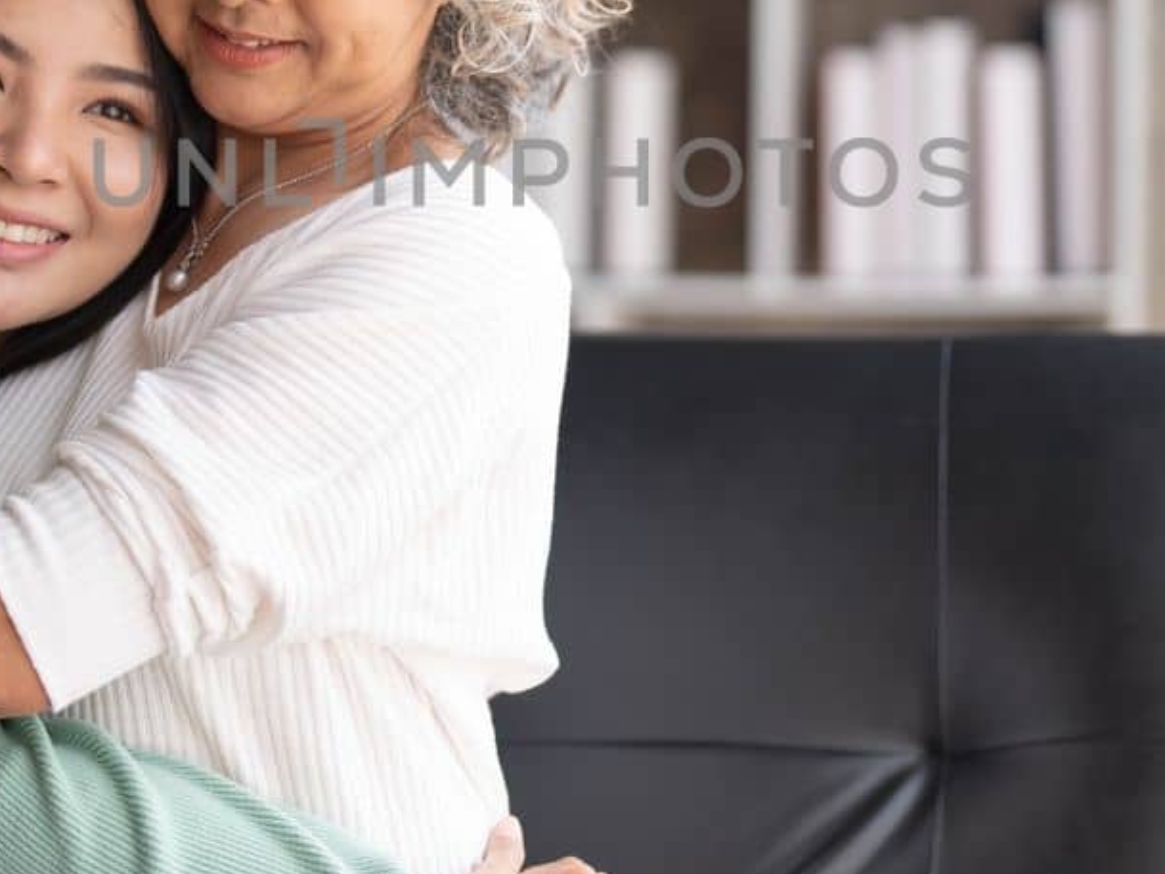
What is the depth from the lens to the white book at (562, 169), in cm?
349.8
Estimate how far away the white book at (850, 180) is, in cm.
347.3
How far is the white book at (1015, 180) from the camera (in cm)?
339.3
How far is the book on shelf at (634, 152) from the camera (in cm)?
353.7
